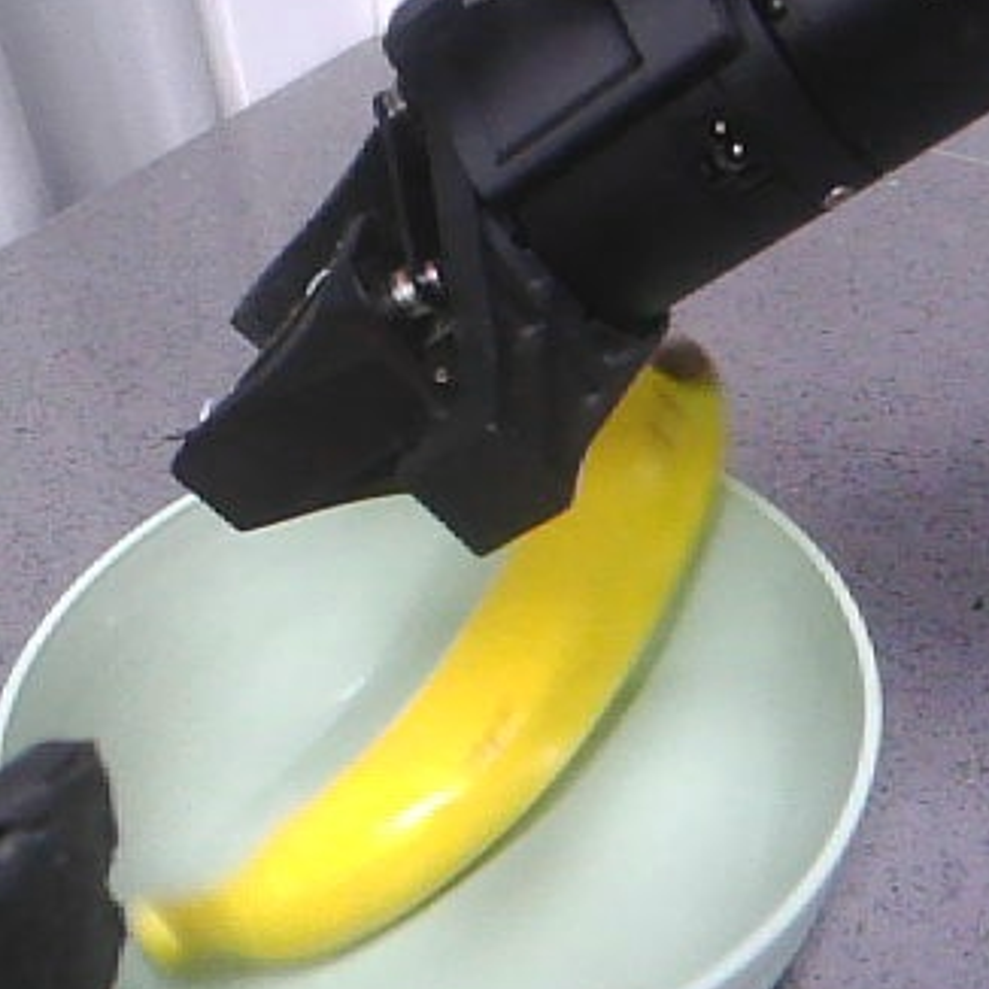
**Question:** Sideways move to line up with the banana near [556, 635], please. (in inches) Positive means left.
**Answer:** +0.1

**Question:** Compute the distance along the gripper's forward axis from the finger tips to the banana near [556, 635]. (in inches)
**Answer:** 9.1

